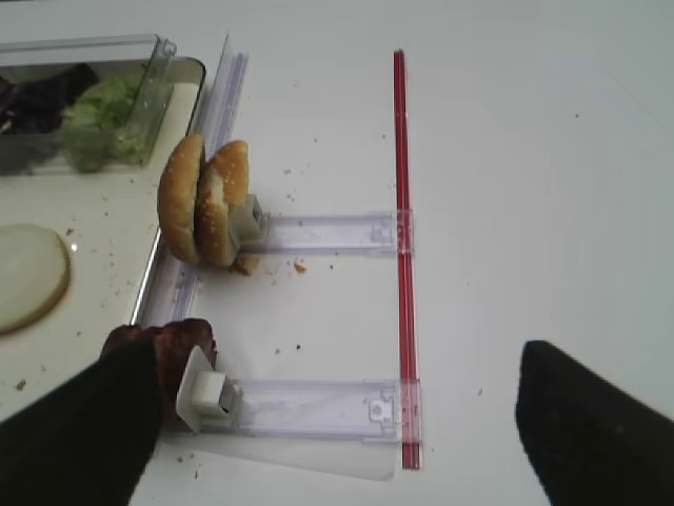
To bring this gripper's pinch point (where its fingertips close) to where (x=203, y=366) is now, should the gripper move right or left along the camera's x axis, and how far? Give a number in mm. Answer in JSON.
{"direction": "left", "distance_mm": 81}

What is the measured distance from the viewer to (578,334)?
1.124 ft

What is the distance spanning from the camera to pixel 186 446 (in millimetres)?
321

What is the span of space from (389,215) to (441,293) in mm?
79

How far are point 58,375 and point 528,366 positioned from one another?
1.115 feet

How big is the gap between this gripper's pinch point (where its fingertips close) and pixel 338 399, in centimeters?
22.2

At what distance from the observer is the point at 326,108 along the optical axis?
19.26 inches

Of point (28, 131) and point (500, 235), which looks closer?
point (500, 235)

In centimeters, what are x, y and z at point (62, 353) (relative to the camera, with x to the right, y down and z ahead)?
(-19.3, 8.1, 36.1)

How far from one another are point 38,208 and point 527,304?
40.1 cm

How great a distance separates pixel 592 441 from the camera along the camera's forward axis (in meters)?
0.088

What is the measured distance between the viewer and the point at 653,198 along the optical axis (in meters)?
0.400

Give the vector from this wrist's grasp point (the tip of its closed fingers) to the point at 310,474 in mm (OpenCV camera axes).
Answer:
(-18, 108, 187)

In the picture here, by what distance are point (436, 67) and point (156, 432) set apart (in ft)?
1.535

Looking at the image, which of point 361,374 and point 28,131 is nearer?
point 361,374

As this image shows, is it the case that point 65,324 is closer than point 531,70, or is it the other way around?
point 65,324

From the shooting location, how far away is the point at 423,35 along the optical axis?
54.3 cm

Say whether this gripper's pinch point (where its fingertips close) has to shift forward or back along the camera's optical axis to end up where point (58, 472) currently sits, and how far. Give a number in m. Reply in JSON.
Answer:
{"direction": "back", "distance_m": 0.039}

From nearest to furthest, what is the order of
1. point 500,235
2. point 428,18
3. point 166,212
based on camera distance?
point 166,212 → point 500,235 → point 428,18

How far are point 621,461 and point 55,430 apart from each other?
0.087 metres

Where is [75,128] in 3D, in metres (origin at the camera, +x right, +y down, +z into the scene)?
(-0.226, -0.093, 0.443)

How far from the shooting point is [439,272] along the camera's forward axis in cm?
37.7

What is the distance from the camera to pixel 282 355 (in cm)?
34.9

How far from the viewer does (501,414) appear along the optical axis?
0.318 metres

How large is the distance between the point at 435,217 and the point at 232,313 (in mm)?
172

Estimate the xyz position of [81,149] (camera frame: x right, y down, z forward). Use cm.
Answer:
(-22.2, -7.5, 44.5)

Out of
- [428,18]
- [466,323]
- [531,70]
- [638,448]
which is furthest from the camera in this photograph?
[428,18]
